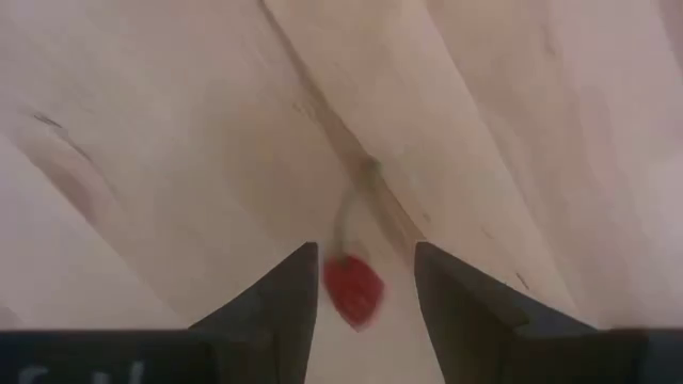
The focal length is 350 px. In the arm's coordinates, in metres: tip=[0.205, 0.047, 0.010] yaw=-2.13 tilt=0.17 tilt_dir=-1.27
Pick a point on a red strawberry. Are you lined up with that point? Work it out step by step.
Red strawberry: at (354, 284)
Where the gripper would land: (356, 223)
Gap right in the picture ≈ -0.002 m
Gap up in the picture ≈ -0.021 m
Picture right, in the arm's axes = (cos(yaw), sin(yaw)) = (cos(-2.13), sin(-2.13)) = (-0.531, -0.848)
Picture up, in the arm's axes = (-sin(yaw), cos(yaw)) = (0.848, -0.531)
Move = gap right × picture right + gap up × picture up = -0.002 × (-0.531, -0.848) + (-0.021) × (0.848, -0.531) = (-0.017, 0.013) m
New position = tip + move = (0.205, 0.047) + (-0.017, 0.013) = (0.188, 0.060) m
Distance to move = √((-0.017)² + 0.013²) = 0.021 m
Lined up (within 0.02 m)? 0.021 ≥ 0.02, so no
